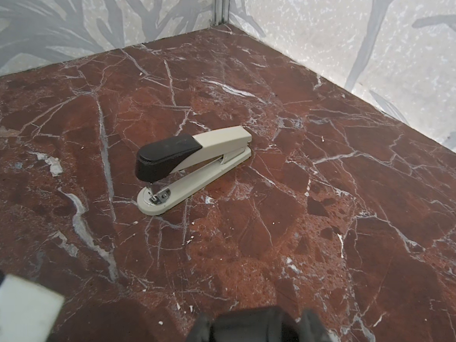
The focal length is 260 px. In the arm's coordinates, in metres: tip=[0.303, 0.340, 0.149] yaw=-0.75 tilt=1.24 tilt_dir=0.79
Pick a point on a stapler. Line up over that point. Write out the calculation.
Stapler: pixel (165, 157)
Where the gripper would land: (249, 323)
Error right in the image: about -0.074 m
Error up in the image: about 0.154 m
Image right, in the arm's axes = (cos(yaw), sin(yaw)) = (cos(-0.75), sin(-0.75)) = (0.732, -0.682)
Image up, in the arm's axes = (-sin(yaw), cos(yaw)) = (0.682, 0.732)
Move = error right * image right + error up * image up = -0.074 * (0.732, -0.682) + 0.154 * (0.682, 0.732) = (0.051, 0.163) m
Target = tip + move = (0.303, 0.340) + (0.051, 0.163) = (0.354, 0.503) m
Length of the move = sqrt(0.051^2 + 0.163^2) = 0.171 m
Lined up before moving (within 0.02 m)? 0.171 >= 0.02, so no
